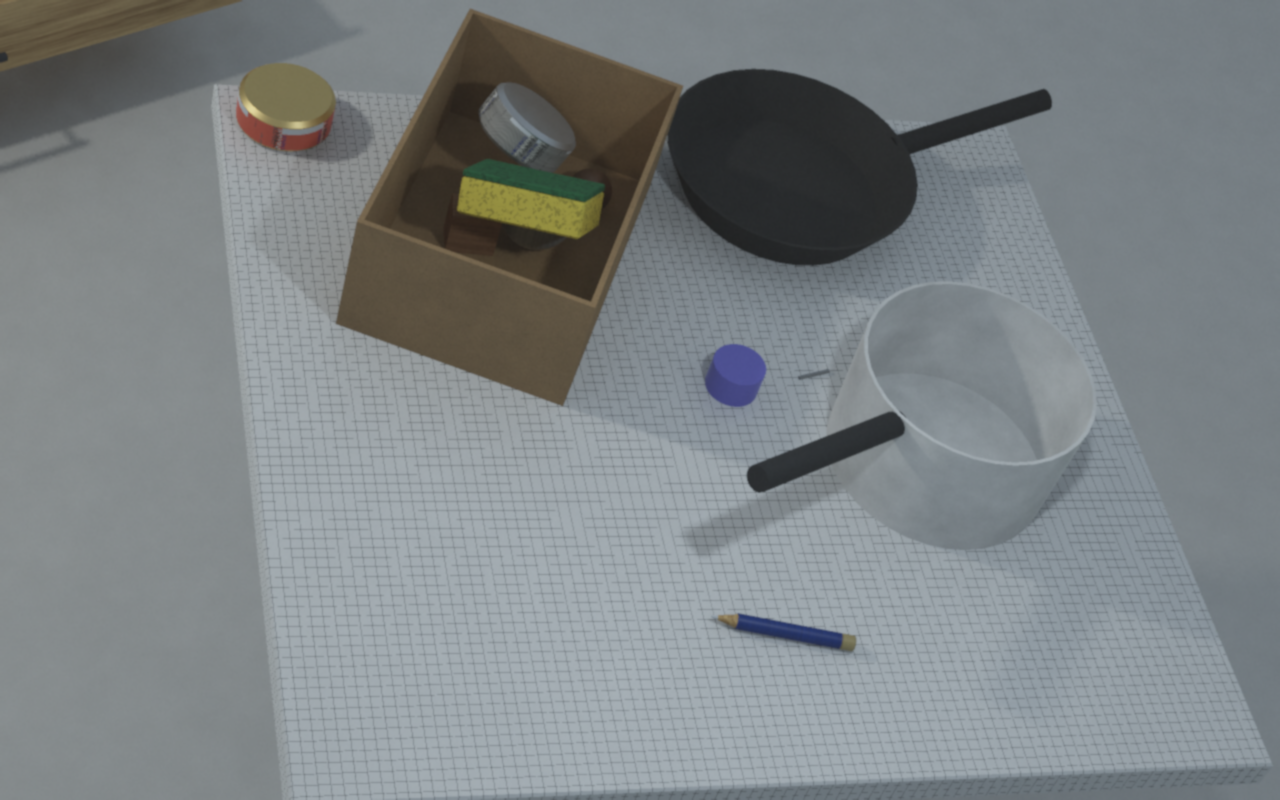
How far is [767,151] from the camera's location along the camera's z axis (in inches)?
85.00

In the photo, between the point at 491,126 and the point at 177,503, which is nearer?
the point at 491,126

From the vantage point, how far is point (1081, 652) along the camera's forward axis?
1.847m

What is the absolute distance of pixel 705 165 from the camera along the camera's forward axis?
2.125 metres

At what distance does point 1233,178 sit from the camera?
3.397 metres

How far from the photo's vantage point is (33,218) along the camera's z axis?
9.090 feet

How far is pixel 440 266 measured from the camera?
71.37 inches

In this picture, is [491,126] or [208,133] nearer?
[491,126]

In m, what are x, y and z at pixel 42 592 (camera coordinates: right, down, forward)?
(-0.633, 0.204, 2.422)

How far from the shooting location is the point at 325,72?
307.1cm

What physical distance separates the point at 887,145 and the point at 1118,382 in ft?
3.263

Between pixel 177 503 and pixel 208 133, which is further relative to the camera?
pixel 208 133

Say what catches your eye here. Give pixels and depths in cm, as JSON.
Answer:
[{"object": "marker", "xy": [789, 631], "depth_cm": 177.4}, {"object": "cylinder", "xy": [735, 375], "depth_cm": 191.9}]

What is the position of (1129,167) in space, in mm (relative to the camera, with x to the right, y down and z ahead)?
(719, -341, 3354)

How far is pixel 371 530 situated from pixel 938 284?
0.526 metres

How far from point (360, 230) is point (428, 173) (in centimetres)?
23.4

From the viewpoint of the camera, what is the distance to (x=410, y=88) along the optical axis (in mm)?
3090

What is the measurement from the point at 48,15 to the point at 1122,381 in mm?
1451
